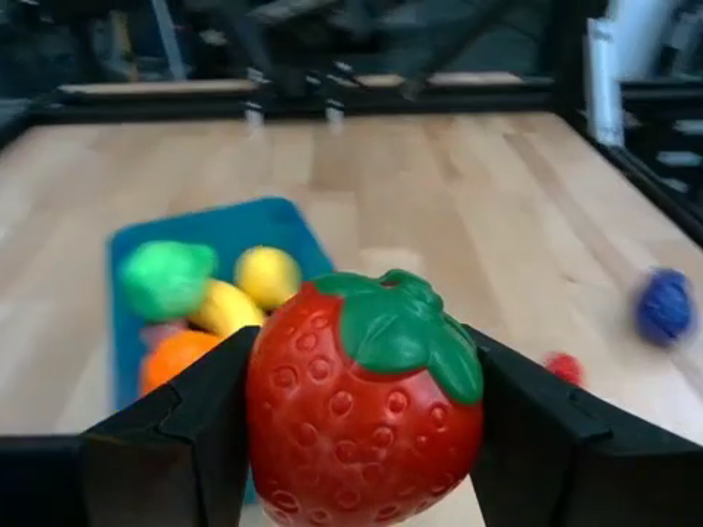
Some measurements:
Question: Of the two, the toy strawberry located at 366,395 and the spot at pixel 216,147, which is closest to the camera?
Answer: toy strawberry located at 366,395

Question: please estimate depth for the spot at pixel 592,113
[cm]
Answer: 59.4

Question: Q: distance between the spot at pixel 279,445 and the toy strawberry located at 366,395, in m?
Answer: 0.016

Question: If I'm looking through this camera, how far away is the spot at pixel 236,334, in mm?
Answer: 96

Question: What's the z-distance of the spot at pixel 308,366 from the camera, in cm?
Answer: 7.3

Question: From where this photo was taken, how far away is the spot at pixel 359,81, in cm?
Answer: 68.2

